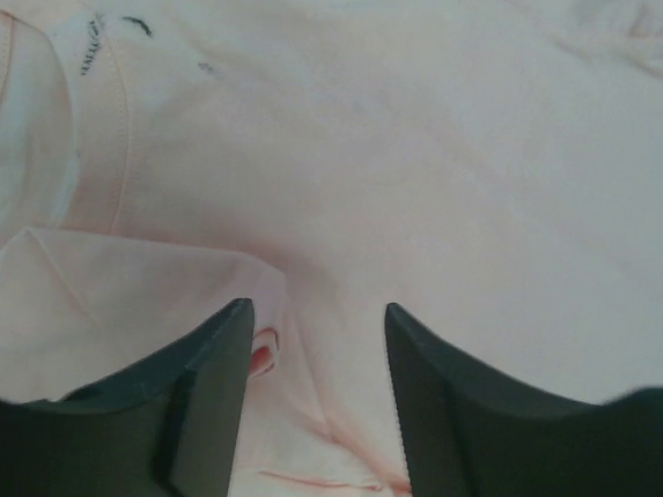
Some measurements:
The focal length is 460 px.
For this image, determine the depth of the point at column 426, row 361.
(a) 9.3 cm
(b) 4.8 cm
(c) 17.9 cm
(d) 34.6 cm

a

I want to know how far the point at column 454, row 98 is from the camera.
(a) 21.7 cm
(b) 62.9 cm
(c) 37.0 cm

a

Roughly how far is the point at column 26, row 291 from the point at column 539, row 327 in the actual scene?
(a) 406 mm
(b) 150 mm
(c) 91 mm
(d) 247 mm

d

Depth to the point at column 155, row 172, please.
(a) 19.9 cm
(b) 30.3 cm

a

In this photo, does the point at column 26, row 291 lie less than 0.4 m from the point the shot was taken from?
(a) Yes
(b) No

a

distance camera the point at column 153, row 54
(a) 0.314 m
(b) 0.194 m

b

